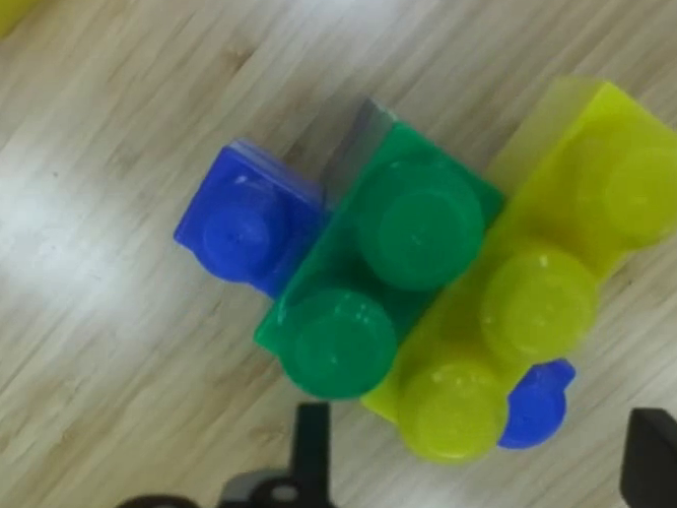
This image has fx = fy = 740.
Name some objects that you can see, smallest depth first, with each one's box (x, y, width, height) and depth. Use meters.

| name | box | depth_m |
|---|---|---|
| green toy block | [255, 103, 249, 296] | 0.151 |
| blue toy block | [174, 141, 152, 158] | 0.189 |
| blue toy block | [498, 360, 78, 90] | 0.212 |

